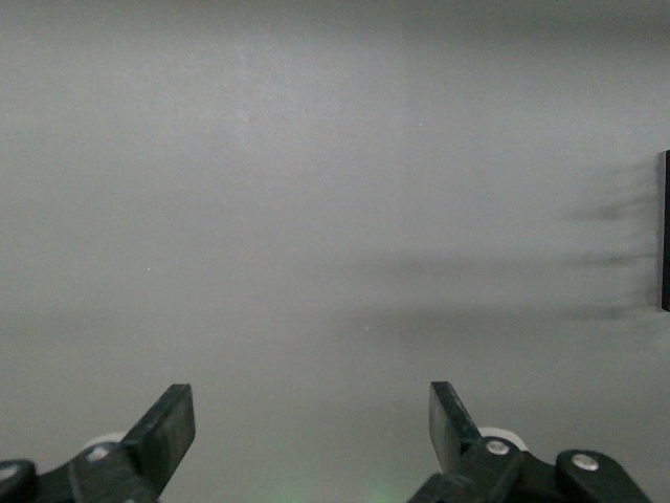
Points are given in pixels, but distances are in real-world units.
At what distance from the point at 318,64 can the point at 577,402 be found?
61.4 cm

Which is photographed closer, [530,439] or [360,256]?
[360,256]

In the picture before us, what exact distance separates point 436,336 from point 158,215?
42.9 cm

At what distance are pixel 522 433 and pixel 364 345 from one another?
0.286 metres

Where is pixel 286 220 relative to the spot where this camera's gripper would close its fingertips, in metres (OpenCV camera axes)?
(-0.061, -0.111, 0.393)

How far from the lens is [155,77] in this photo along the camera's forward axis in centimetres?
52.0

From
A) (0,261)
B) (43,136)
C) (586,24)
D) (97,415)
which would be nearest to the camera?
(586,24)

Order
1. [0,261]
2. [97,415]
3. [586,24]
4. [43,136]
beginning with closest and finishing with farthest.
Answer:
[586,24], [43,136], [0,261], [97,415]

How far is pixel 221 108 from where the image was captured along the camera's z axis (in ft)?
1.730

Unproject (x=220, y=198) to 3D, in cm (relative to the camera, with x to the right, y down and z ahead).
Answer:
(-16.1, -7.8, 55.2)

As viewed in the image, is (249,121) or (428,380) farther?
(428,380)

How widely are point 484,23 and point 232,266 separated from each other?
0.455 meters

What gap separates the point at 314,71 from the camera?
0.516 metres

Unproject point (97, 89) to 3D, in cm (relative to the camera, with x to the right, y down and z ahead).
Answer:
(-31.4, -21.7, 52.5)

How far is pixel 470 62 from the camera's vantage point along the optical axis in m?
0.511

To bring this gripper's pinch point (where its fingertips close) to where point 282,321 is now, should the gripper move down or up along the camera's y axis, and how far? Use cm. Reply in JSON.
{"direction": "down", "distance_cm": 3.2}

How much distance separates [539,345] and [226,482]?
533 millimetres

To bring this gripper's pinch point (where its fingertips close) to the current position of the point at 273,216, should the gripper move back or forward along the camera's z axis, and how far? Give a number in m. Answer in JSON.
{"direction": "forward", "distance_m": 0.392}

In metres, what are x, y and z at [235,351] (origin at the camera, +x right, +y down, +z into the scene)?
(-0.153, 0.142, 0.601)

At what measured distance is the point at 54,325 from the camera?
1.955ft

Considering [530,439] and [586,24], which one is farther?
[530,439]

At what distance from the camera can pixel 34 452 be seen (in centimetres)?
63.9

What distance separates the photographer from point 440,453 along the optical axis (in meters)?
0.136

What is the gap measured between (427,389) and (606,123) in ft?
1.442

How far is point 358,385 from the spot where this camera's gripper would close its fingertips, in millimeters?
466

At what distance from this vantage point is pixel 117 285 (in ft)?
1.908

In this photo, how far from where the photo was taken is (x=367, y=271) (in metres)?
0.572
